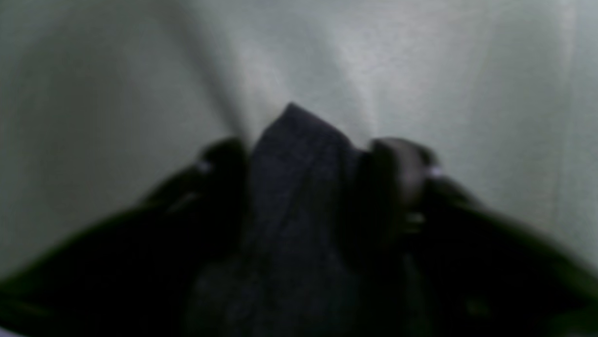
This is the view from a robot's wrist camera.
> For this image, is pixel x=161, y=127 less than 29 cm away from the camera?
Yes.
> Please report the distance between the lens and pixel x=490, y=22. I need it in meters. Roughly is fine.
0.14 m.
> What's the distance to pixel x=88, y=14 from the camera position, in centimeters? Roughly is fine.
14 cm.
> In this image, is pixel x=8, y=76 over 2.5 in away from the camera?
Yes.
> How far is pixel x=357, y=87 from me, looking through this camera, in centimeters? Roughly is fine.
13 cm.
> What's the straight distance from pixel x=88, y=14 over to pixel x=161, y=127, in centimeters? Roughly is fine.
7 cm.
